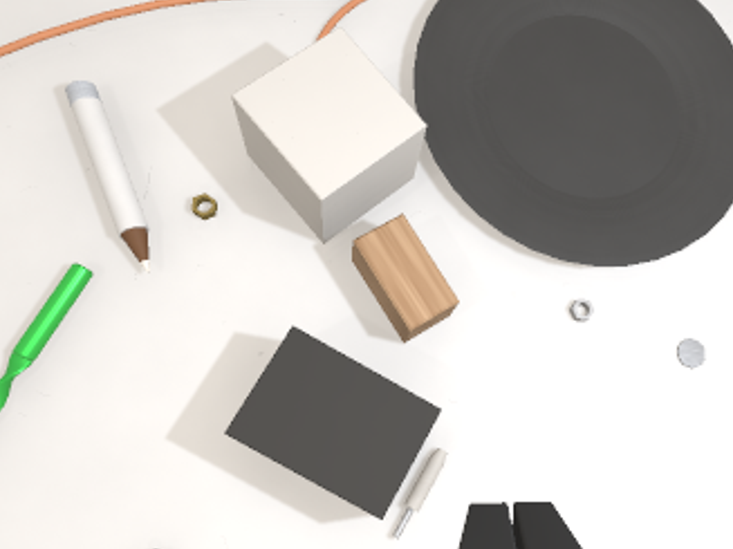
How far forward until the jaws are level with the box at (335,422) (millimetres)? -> 212 mm
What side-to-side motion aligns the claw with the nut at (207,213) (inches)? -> left: 5.9 in
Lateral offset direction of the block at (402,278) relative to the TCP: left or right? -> left
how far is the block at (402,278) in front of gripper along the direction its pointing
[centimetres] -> 26.7 cm
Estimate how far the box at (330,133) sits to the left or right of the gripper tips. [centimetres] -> left: 7.0 cm
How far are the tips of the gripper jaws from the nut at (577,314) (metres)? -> 0.318 m
